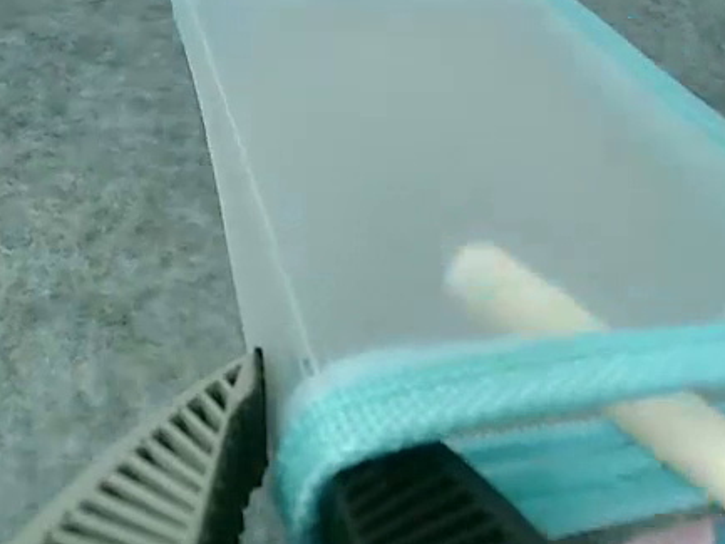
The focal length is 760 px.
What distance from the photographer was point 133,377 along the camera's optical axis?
0.593 feet

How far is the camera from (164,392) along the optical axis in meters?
0.180

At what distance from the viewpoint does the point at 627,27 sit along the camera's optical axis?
0.296m

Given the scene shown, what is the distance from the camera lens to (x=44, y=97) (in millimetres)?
212

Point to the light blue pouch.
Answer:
(494,139)

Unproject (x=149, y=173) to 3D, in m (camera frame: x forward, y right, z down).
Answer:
(0.207, -0.058, -0.027)

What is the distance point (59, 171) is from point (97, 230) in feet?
0.068

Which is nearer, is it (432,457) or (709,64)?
(432,457)

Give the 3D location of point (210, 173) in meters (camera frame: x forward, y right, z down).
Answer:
(0.211, -0.043, -0.028)

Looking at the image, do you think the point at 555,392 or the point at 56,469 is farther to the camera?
the point at 56,469

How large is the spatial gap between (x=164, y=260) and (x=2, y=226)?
0.134ft

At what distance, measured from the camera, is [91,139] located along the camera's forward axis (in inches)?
8.21

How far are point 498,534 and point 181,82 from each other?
0.179 metres

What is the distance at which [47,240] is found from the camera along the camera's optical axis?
192 millimetres

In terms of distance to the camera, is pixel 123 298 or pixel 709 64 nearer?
pixel 123 298

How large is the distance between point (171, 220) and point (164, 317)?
0.028m

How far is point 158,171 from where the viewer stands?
0.682 feet

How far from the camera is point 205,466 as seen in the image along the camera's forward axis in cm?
9.5
